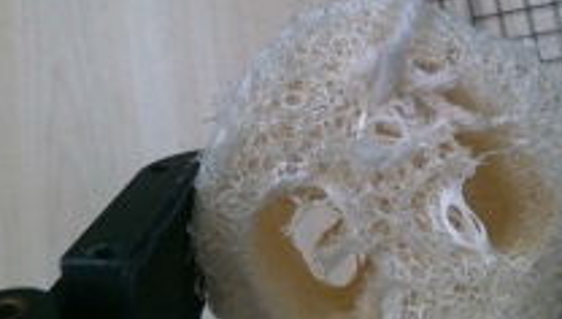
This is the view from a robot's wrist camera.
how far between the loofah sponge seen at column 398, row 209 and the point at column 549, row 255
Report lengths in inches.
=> 0.8in.
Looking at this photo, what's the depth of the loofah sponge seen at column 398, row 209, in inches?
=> 2.8in.
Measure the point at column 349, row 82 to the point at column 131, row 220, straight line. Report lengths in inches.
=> 1.3in.
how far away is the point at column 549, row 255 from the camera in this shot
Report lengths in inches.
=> 2.8in.
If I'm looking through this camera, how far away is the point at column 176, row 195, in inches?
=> 3.3in.
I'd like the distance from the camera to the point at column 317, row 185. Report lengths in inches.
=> 2.9in.
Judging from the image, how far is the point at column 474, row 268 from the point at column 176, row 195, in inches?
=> 1.6in.
